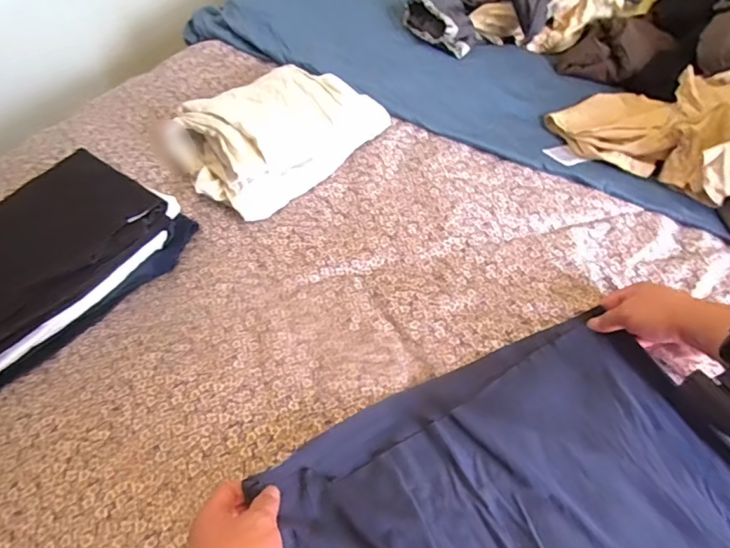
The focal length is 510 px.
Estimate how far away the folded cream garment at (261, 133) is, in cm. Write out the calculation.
Edges: (195, 190), (350, 86)
Actual size ~ 27.4 cm
Size in the image = sqrt((350 - 195)**2 + (190 - 86)**2) = 187 px
Distance from the camera = focal length * actual size / size in the image = 510 * 27.4 / 187 = 74.7 cm
